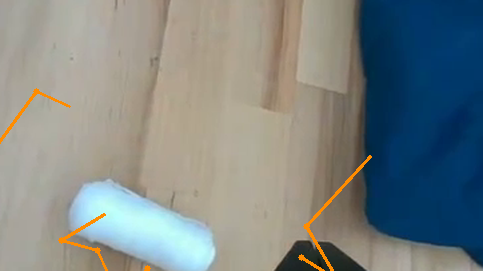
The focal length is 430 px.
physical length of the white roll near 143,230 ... 7.9 cm
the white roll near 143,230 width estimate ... 3.0 cm
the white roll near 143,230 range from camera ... 22.7 cm
